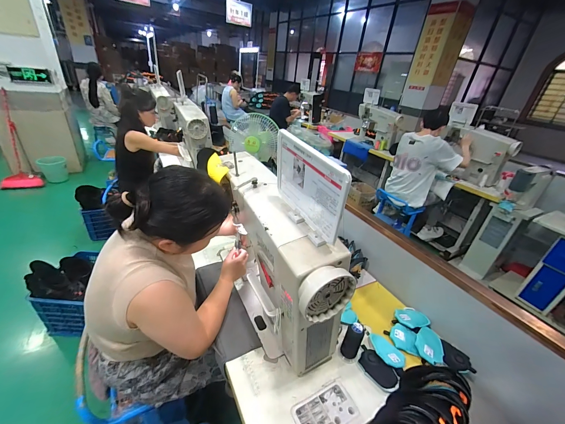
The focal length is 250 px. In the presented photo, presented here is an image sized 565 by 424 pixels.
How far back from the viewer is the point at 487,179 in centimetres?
215.6

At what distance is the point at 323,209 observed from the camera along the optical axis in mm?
472

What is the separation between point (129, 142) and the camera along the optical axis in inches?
65.99

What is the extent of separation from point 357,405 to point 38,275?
5.366 ft

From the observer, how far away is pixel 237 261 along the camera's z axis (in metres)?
0.88

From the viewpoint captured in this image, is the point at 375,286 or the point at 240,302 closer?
the point at 240,302

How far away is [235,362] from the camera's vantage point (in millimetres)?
696

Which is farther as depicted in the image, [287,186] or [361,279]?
[361,279]

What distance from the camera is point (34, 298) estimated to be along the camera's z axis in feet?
4.39

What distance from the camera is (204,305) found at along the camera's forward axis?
786mm

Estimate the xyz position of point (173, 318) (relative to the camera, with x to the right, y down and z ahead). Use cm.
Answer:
(-27.3, 26.6, 62.2)

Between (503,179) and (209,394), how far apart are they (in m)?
2.72

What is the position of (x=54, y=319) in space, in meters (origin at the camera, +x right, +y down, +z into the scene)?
(-1.300, 0.610, 1.417)

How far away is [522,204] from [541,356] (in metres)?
1.79

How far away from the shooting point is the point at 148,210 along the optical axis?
528 millimetres

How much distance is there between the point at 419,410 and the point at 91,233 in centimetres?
264.6

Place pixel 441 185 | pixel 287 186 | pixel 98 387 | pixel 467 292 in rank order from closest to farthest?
pixel 287 186
pixel 467 292
pixel 98 387
pixel 441 185

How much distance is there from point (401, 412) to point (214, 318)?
53.3 cm

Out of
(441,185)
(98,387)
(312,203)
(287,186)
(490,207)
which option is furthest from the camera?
(441,185)

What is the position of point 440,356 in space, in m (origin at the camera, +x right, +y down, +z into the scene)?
(0.488, 0.447, 0.771)

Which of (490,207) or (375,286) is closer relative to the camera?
(375,286)

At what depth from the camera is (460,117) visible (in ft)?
7.44

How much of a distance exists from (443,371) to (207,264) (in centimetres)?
86.9
